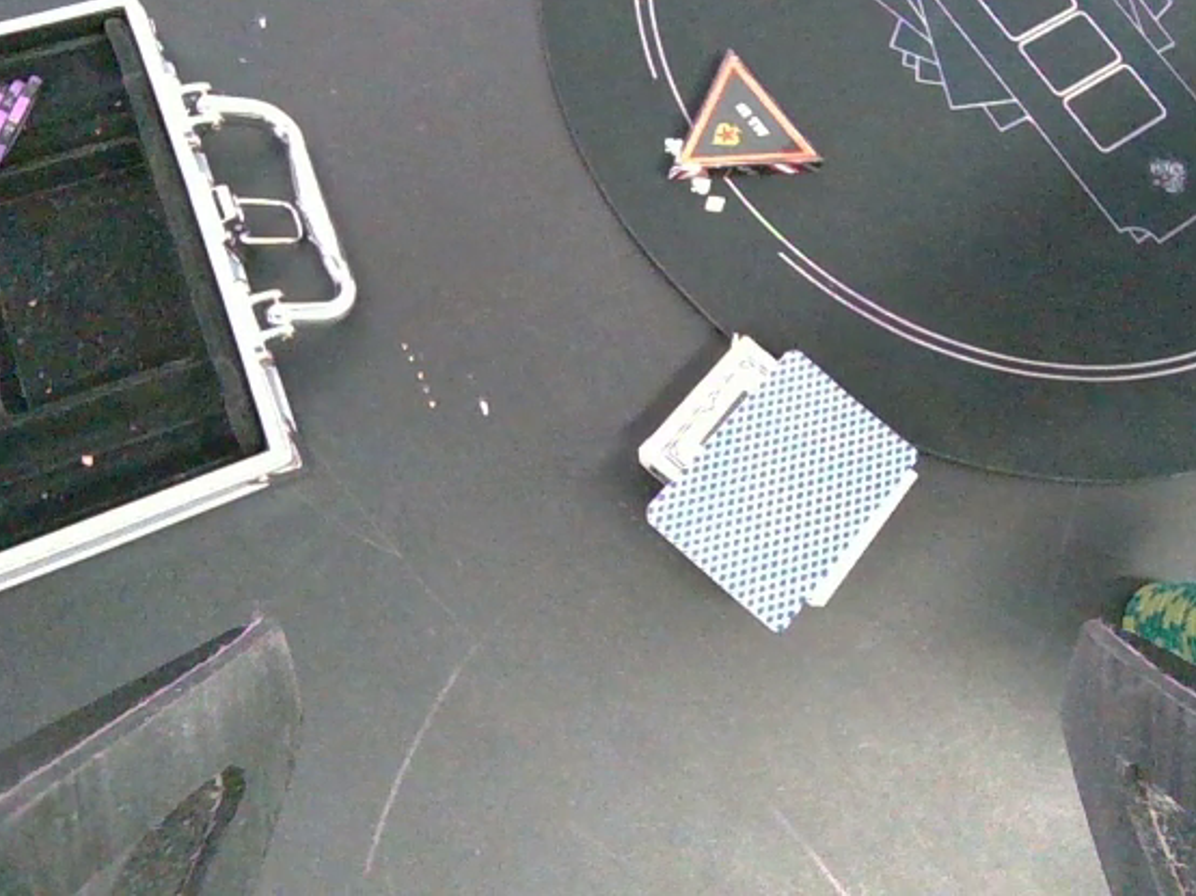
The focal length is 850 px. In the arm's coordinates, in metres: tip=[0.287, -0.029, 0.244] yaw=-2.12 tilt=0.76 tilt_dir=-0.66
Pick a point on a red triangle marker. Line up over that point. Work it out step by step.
Red triangle marker: at (745, 119)
Where the gripper would land: (614, 662)
Error right in the image ≈ 0.050 m
Error up in the image ≈ 0.229 m
Image right, in the arm's axes = (cos(yaw), sin(yaw)) = (cos(-2.12), sin(-2.12)) = (-0.522, -0.853)
Image up, in the arm's axes = (-sin(yaw), cos(yaw)) = (0.853, -0.522)
Move = error right * image right + error up * image up = 0.050 * (-0.522, -0.853) + 0.229 * (0.853, -0.522) = (0.169, -0.162) m
Goal = tip + move = (0.287, -0.029) + (0.169, -0.162) = (0.456, -0.191) m
Length of the move = sqrt(0.169^2 + (-0.162)^2) = 0.234 m
Lined up before the move (within 0.02 m)? 0.234 >= 0.02, so no
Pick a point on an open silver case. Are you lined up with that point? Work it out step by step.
Open silver case: at (221, 270)
Where the gripper would land: (614, 662)
Error right in the image ≈ -0.149 m
Error up in the image ≈ 0.134 m
Image right, in the arm's axes = (cos(yaw), sin(yaw)) = (cos(-2.12), sin(-2.12)) = (-0.522, -0.853)
Image up, in the arm's axes = (-sin(yaw), cos(yaw)) = (0.853, -0.522)
Move = error right * image right + error up * image up = -0.149 * (-0.522, -0.853) + 0.134 * (0.853, -0.522) = (0.192, 0.057) m
Goal = tip + move = (0.287, -0.029) + (0.192, 0.057) = (0.479, 0.028) m
Length of the move = sqrt(0.192^2 + 0.057^2) = 0.200 m
Lined up (within 0.02 m)? 0.200 >= 0.02, so no
